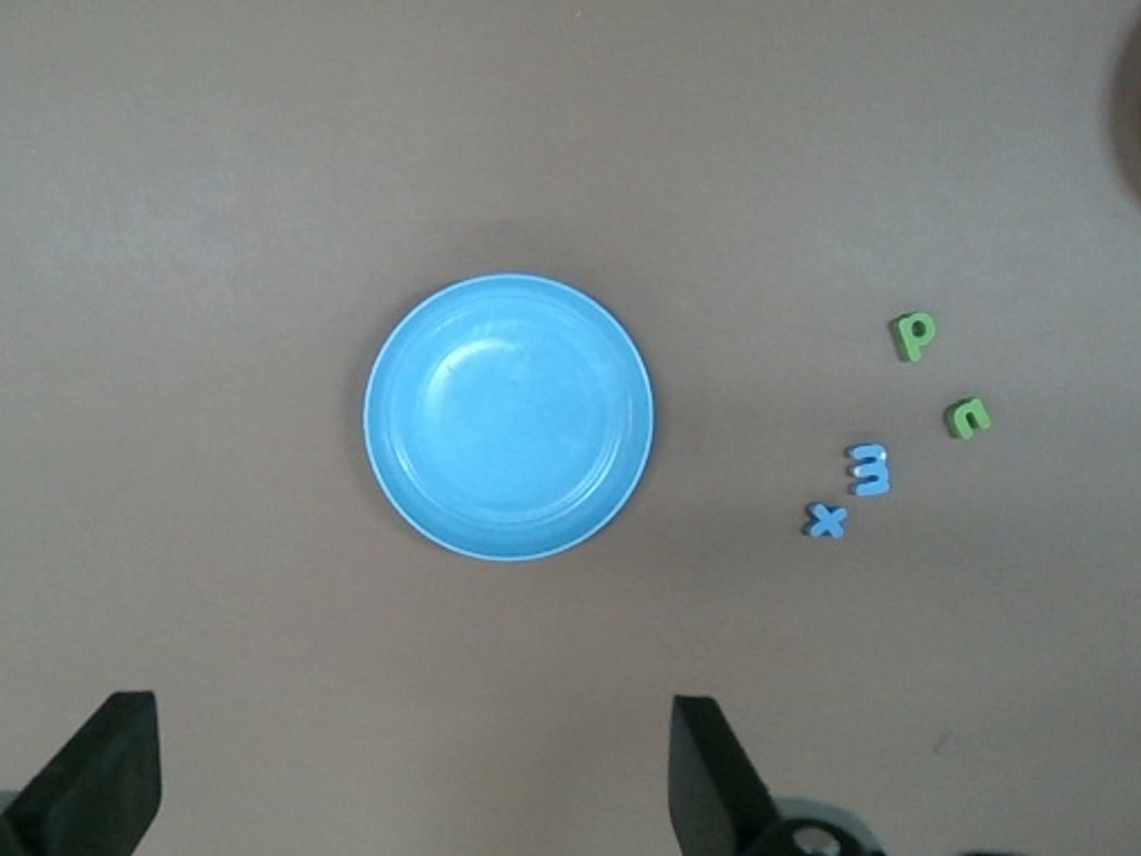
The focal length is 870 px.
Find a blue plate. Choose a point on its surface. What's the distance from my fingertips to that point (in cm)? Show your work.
Where the fingertips would meet: at (414, 745), depth ≈ 16.4 cm
Blue plate: at (509, 413), depth ≈ 61.9 cm
Ahead = object depth − fingertip depth = 61.9 − 16.4 = 45.5 cm
Right of the fingertips ≈ 3.9 cm
Down from the fingertips ≈ -6.5 cm
Total distance = √(ahead² + right² + down²) = √(45.5² + 3.9² + (-6.5)²) = 46.1 cm
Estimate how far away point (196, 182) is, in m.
0.605
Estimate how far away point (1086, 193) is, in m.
0.608
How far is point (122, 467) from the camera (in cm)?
63.0
